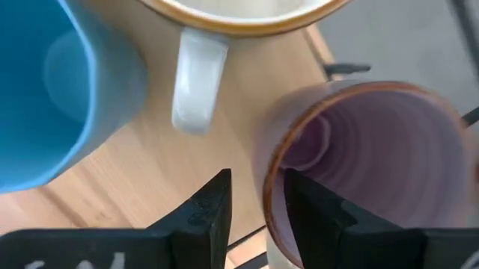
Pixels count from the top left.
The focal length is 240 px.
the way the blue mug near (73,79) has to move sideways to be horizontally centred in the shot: right.
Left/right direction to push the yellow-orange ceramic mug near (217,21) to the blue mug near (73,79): left.
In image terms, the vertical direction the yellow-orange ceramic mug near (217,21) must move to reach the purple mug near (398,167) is down.
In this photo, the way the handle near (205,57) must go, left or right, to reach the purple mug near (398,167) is right.
